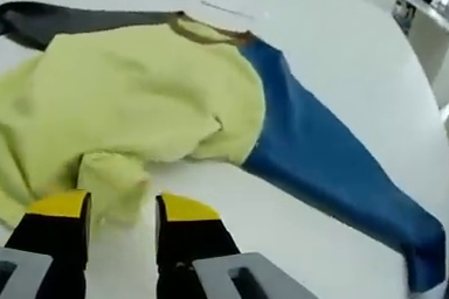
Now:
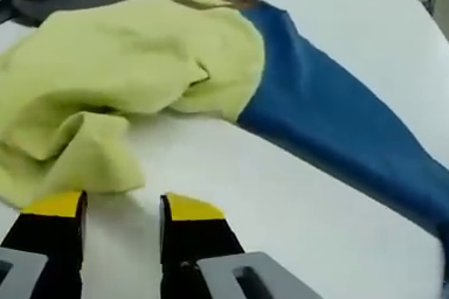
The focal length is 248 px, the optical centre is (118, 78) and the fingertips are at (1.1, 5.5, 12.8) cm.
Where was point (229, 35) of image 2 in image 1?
[232, 76]
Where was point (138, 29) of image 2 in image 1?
[144, 64]
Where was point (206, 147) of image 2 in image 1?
[218, 189]
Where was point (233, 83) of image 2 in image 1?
[238, 128]
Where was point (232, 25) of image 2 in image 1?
[233, 64]
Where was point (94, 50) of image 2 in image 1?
[105, 88]
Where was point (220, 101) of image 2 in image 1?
[227, 145]
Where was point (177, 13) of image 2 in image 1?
[180, 47]
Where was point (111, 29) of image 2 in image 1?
[118, 62]
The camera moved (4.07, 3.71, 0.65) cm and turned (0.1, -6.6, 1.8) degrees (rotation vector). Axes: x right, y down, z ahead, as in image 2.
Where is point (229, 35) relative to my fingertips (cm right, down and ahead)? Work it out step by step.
Match in image 1: (232, 76)
Lens distortion: large, but it mostly cancels out here
With the camera's turn undone = (232, 76) rotated by (-0.1, 6.6, -1.8) degrees = (269, 72)
Shift in x = 269 - 229 = 40 px
Pixels from centre = 269 - 118 = 151 px
Depth = (focal length * move right - pixels from centre * move ahead) / shift = (248 * 4.07 - 151 * 0.65) / 40 = (1009.36 - 98.15) / 40 = 911.21 / 40 = 22.8 cm
Right of the camera ~ 11.1 cm
Down from the camera ~ -4.3 cm
Offset = (right, down, depth) - fingertips = (11.1, -4.3, 22.8) - (1.1, 5.5, 12.8) = (10.0, -9.8, 10.0) cm
If I closed now, would that point be between the fingertips? no
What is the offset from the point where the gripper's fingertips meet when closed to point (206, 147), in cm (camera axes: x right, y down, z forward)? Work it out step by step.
Match in image 1: (218, 189)
Lens distortion: too large to triangulate
Depth by eye ~ 14.1 cm
Right of the camera ~ 5.3 cm
Down from the camera ~ 4.2 cm
Offset = (right, down, depth) - fingertips = (5.3, 4.2, 14.1) - (1.1, 5.5, 12.8) = (4.2, -1.3, 1.3) cm
If I closed now, would that point be between the fingertips? maybe
